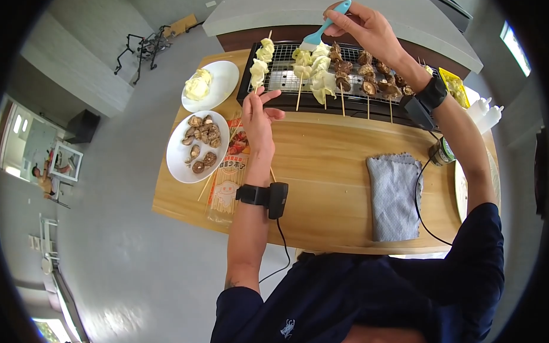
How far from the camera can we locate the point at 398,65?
18.8cm

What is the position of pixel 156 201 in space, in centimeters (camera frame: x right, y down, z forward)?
(-35.5, 9.0, 46.3)

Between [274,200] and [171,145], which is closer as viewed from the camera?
[274,200]

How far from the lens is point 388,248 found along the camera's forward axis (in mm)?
306

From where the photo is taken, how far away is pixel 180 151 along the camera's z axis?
0.46 m

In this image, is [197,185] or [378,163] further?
[197,185]

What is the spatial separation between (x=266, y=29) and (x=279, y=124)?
1.407 feet

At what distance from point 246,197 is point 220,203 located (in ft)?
0.34

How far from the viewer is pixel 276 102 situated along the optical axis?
49.8 cm

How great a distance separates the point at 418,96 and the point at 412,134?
21.1 centimetres

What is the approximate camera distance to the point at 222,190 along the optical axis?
0.41 metres

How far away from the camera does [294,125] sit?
43.2 cm

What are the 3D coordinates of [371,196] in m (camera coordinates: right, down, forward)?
(0.212, 0.053, 0.358)

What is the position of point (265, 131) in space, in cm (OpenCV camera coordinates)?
(-1.6, -7.6, 33.9)

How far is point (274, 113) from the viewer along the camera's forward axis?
1.237ft

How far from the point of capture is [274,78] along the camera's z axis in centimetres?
52.4

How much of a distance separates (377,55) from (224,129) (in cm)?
37.3

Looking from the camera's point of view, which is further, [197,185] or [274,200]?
[197,185]

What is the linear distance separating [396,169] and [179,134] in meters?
0.57

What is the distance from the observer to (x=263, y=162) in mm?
345

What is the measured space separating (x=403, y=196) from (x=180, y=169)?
565mm
